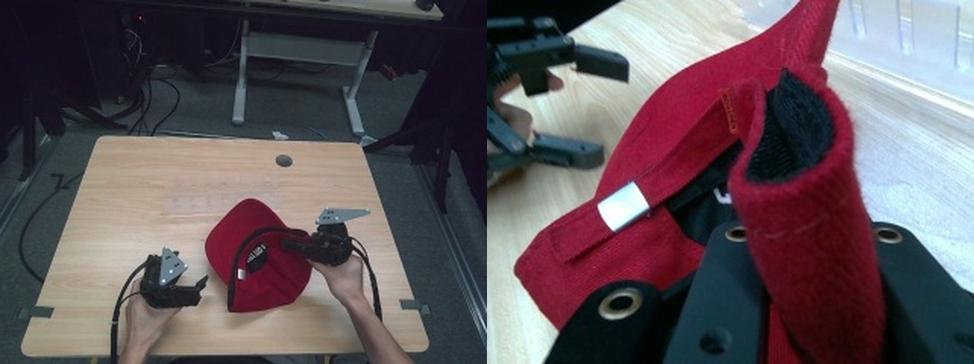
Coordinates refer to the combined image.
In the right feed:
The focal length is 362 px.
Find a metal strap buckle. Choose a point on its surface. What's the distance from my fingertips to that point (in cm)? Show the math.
Where the fingertips would meet: pixel (791, 186), depth ≈ 11.2 cm
Metal strap buckle: pixel (621, 207), depth ≈ 21.5 cm
Ahead = object depth - fingertip depth = 21.5 - 11.2 = 10.3 cm
Right of the fingertips ≈ -9.3 cm
Down from the fingertips ≈ 1.9 cm
Total distance = √(ahead² + right² + down²) = √(10.3² + (-9.3)² + 1.9²) = 14.0 cm
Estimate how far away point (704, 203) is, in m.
0.22
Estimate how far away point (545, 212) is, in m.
0.29
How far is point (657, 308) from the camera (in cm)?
5.9
